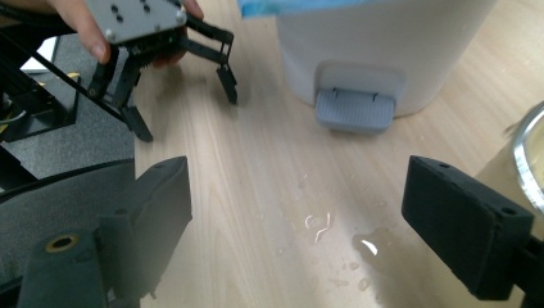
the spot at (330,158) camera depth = 26.1 centimeters
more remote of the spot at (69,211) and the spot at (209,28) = the spot at (69,211)
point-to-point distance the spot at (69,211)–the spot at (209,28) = 26.8 centimeters
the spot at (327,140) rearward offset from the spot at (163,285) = 5.0 centimeters
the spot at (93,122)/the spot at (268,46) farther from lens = the spot at (93,122)
